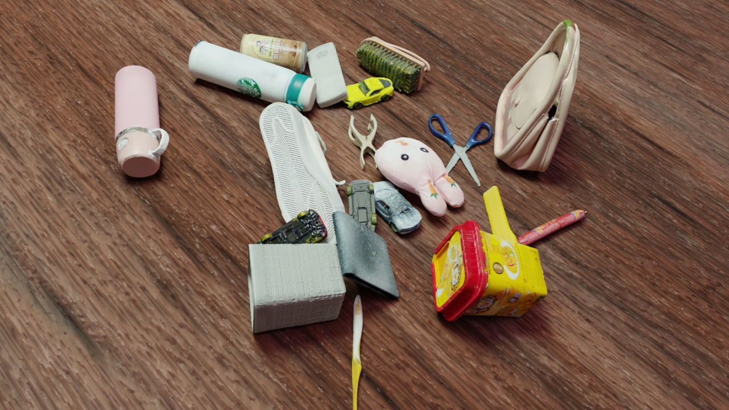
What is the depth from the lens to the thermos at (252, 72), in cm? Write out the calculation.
Opposite edges: (189, 56), (315, 97)
Actual size parallel to the image plane ~ 23.4 cm
Size in the image = sqrt((315 - 189)**2 + (97 - 56)**2) = 133 px
Focal length ~ 520 px
Distance = focal length * actual size / size in the image = 520 * 23.4 / 133 = 91.5 cm
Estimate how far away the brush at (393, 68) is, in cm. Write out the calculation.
Opposite edges: (359, 45), (422, 81)
Actual size parallel to the image plane ~ 13.9 cm
Size in the image = sqrt((422 - 359)**2 + (81 - 45)**2) = 73 px
Distance = focal length * actual size / size in the image = 520 * 13.9 / 73 = 99.0 cm
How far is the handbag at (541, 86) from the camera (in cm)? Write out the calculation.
Opposite edges: (564, 20), (527, 170)
Actual size parallel to the image plane ~ 25.6 cm
Size in the image = sqrt((564 - 527)**2 + (170 - 20)**2) = 154 px
Distance = focal length * actual size / size in the image = 520 * 25.6 / 154 = 86.4 cm
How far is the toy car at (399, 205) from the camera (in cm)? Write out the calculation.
Opposite edges: (372, 183), (416, 229)
Actual size parallel to the image plane ~ 9.9 cm
Size in the image = sqrt((416 - 372)**2 + (229 - 183)**2) = 64 px
Distance = focal length * actual size / size in the image = 520 * 9.9 / 64 = 80.4 cm
